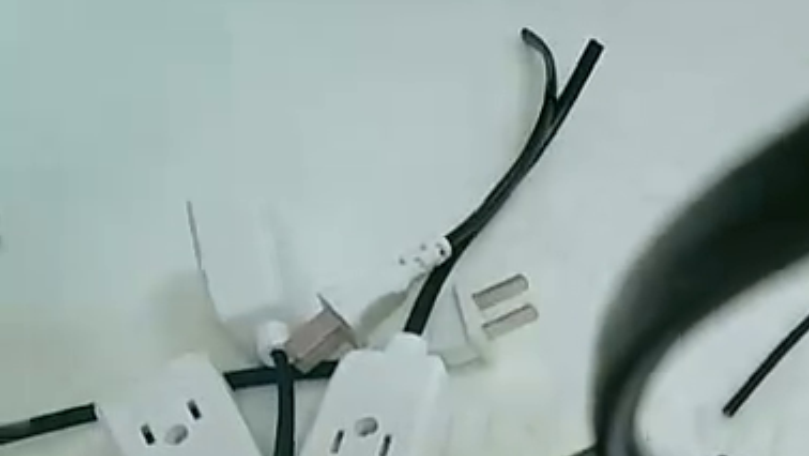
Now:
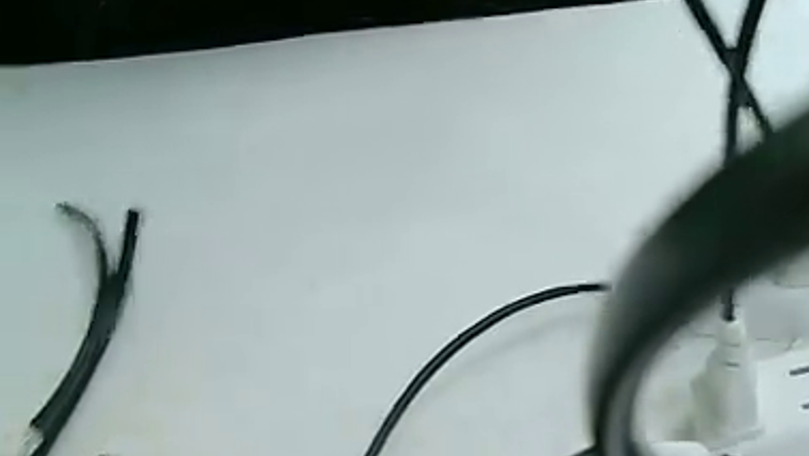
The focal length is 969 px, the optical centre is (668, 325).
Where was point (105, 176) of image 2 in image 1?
[557, 15]
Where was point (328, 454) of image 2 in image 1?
[729, 343]
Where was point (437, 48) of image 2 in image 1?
out of view
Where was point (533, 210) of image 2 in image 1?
out of view
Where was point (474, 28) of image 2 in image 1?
out of view
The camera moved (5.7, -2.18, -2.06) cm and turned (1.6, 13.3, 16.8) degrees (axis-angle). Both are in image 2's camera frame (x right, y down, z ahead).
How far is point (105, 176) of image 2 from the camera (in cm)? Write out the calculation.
Match in image 1: (557, 15)
Lens distortion: small
Corrected for the turn = (557, 15) rotated by (-1.6, -13.3, -16.8) degrees = (235, 107)
Disparity in x = 235 - 105 = 130 px
Pixels from centre = 235 - 668 = -433 px
Depth = (focal length * move right - pixels from centre * move ahead) / disparity = (969 * 5.7 - (-433) * (-2.06)) / 130 = (5523.3 - 891.98) / 130 = 4631.32 / 130 = 35.6 cm
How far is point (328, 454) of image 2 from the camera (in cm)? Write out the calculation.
Match in image 1: (729, 343)
Lens distortion: small
Corrected for the turn = (729, 343) rotated by (-1.6, -13.3, -16.8) degrees = (512, 385)
Disparity in x = 512 - 328 = 184 px
Pixels from centre = 512 - 668 = -156 px
Depth = (focal length * move right - pixels from centre * move ahead) / disparity = (969 * 5.7 - (-156) * (-2.06)) / 184 = (5523.3 - 321.36) / 184 = 5201.94 / 184 = 28.3 cm
